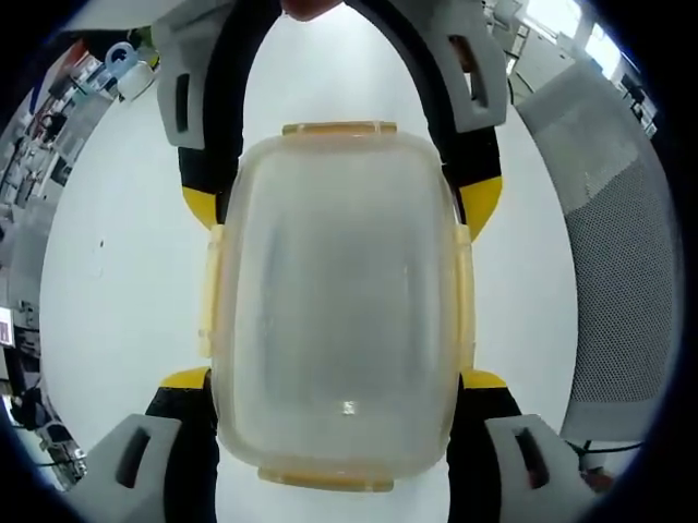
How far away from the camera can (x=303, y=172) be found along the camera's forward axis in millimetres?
148

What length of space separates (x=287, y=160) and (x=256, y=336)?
121 mm

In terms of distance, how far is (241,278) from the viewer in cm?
14.1

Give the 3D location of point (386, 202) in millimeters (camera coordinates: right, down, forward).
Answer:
(28, -40, 146)

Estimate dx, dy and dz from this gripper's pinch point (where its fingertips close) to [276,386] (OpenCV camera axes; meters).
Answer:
(-0.039, 0.026, 0.001)

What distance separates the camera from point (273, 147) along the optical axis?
0.153 meters

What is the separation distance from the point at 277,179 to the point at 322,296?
86mm

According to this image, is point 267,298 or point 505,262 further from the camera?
point 505,262

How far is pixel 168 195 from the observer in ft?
0.641

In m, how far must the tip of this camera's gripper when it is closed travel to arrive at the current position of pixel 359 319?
0.023

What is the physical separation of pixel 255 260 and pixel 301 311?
0.145ft

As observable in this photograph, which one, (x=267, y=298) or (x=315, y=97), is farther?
(x=315, y=97)

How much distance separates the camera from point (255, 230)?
0.480ft

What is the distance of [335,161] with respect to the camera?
148mm

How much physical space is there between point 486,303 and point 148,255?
0.321 metres

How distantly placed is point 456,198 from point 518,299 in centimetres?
12.6

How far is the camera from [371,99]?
20.6cm

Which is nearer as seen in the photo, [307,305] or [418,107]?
[307,305]

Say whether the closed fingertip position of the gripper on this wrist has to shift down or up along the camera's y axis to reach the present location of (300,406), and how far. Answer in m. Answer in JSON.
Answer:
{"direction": "down", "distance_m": 0.039}

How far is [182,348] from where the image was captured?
15.8 cm

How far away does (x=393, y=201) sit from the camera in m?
0.146

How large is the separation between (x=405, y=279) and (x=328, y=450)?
12.2 centimetres

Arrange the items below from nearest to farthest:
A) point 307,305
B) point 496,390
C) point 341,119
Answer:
point 496,390 → point 307,305 → point 341,119

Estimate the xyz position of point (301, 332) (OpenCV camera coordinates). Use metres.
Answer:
(-0.025, 0.042, 0.133)

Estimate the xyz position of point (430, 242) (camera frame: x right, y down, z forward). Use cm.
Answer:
(5.5, -1.3, 14.0)

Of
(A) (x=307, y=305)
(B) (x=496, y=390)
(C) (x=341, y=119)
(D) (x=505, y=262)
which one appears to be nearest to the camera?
(B) (x=496, y=390)

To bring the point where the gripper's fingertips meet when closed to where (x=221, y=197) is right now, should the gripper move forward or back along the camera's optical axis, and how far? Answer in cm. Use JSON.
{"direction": "back", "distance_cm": 2.3}
